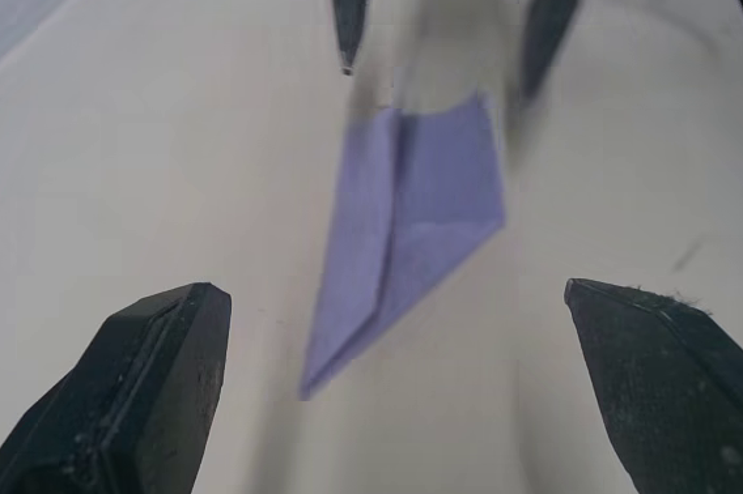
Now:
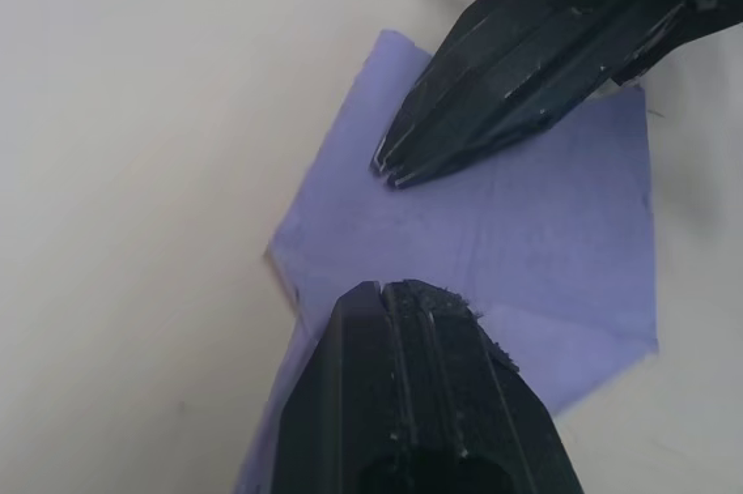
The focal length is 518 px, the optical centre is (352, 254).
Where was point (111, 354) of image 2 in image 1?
[251, 327]
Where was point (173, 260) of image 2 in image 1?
[266, 279]
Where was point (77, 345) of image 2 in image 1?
[236, 328]
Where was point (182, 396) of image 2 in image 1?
[285, 332]
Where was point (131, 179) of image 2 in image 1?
[236, 251]
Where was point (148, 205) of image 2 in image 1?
[247, 259]
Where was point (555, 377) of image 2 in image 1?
[460, 268]
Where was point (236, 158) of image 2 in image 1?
[281, 222]
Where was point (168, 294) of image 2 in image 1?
[267, 294]
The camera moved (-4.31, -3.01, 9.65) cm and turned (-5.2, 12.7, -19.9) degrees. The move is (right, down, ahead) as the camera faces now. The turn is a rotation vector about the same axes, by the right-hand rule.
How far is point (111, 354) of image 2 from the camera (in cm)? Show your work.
In image 1: (251, 327)
Lens distortion: small
Without the rotation = (251, 327) rotated by (5.2, -12.7, 19.9) degrees = (115, 222)
Parallax in y = 222 − 354 = -132 px
Pixels from centre = 222 − 254 = -32 px
Depth = (focal length × move down − pixels from centre × move ahead) ÷ parallax = (518 × (-3.01) − (-32) × 9.65) ÷ (-132) = (-1559.18 − (-308.8)) ÷ (-132) = -1250.38 ÷ (-132) = 9.5 cm
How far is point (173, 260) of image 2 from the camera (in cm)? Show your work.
In image 1: (266, 279)
Lens distortion: small
Without the rotation = (266, 279) rotated by (5.2, -12.7, 19.9) degrees = (148, 179)
Parallax in y = 179 − 260 = -81 px
Pixels from centre = 179 − 254 = -75 px
Depth = (focal length × move down − pixels from centre × move ahead) ÷ parallax = (518 × (-3.01) − (-75) × 9.65) ÷ (-81) = (-1559.18 − (-723.75)) ÷ (-81) = -835.43 ÷ (-81) = 10.3 cm
